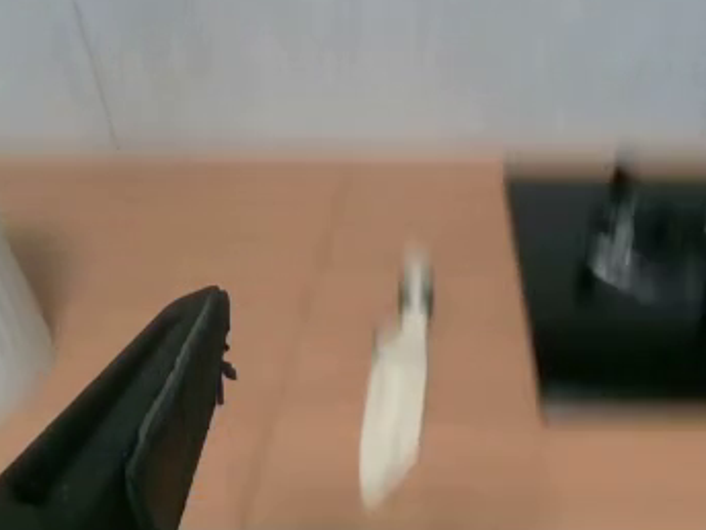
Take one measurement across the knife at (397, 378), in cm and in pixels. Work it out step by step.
Actual span ≈ 3.9 cm
Edge pixels: (370, 375), (425, 383)
Span in the image = √((425 - 370)² + (383 - 375)²) = 56 px
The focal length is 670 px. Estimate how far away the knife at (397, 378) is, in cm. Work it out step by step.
Depth = focal length × actual span / span in the image = 670 × 3.9 / 56 = 46.7 cm
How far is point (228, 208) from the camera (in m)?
0.685
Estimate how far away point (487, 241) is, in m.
0.636
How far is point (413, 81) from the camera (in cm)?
82.6
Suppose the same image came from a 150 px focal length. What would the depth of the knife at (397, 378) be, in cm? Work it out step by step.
Depth = focal length × actual span / span in the image = 150 × 3.9 / 56 = 10.4 cm
